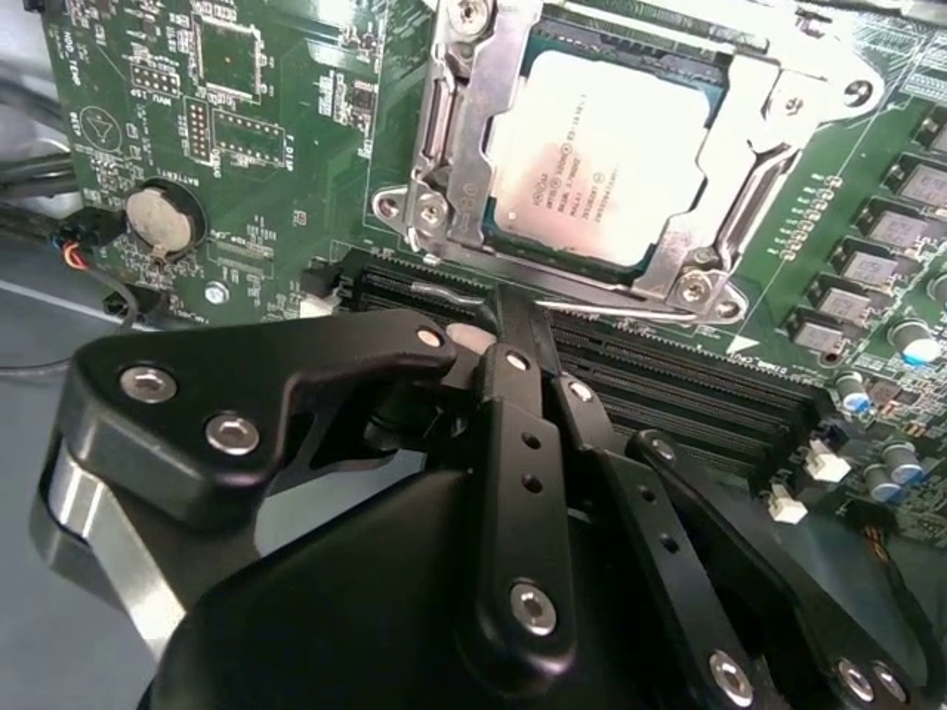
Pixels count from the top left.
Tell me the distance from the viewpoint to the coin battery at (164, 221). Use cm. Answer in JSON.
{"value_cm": 16.9}
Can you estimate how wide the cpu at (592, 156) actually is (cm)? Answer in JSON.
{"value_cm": 4.9}
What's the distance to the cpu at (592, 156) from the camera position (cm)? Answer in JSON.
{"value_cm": 13.3}
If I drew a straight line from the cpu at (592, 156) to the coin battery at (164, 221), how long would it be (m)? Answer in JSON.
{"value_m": 0.122}
